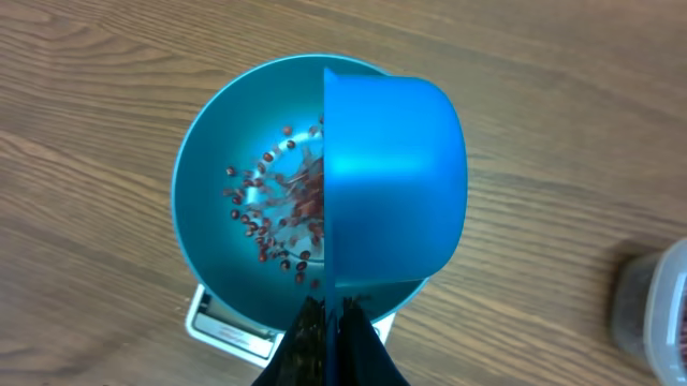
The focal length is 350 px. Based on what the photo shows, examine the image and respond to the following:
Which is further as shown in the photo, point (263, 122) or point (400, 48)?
point (400, 48)

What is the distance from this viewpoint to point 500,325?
0.928ft

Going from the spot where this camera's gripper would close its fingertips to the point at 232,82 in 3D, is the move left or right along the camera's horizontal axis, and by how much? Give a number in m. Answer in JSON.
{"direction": "left", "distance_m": 0.064}

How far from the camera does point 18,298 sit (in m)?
0.293

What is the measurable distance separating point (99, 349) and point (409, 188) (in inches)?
12.48

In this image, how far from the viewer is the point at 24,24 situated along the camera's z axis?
0.334 m

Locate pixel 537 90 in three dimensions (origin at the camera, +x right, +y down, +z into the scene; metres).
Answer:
(0.178, -0.091, 0.313)

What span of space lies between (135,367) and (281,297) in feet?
0.537

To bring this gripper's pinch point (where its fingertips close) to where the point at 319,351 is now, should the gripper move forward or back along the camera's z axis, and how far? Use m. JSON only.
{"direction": "back", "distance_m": 0.030}

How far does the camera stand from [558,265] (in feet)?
0.947

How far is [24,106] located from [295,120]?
0.267 meters

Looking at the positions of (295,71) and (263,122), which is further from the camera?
(263,122)

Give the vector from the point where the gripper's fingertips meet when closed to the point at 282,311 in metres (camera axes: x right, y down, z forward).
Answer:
(-0.034, 0.037, 0.113)

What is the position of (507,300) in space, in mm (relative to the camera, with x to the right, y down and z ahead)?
(137, 90, 285)

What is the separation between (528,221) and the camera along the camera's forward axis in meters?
0.295

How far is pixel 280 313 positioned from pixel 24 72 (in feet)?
1.126

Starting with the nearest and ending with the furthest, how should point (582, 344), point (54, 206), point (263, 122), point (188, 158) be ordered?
1. point (188, 158)
2. point (263, 122)
3. point (582, 344)
4. point (54, 206)

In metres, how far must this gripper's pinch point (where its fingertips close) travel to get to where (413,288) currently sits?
0.107

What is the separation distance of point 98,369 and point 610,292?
1.398 ft

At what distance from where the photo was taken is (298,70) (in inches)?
8.53

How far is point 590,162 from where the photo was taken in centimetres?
30.2

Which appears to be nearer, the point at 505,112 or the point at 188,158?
the point at 188,158

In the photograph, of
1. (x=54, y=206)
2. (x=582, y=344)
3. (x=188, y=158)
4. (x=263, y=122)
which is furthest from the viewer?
(x=54, y=206)

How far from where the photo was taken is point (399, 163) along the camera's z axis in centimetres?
9.8

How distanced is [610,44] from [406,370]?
1.132 feet

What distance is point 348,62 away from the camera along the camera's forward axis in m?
0.208

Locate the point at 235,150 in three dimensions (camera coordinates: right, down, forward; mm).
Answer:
(-75, -29, 248)
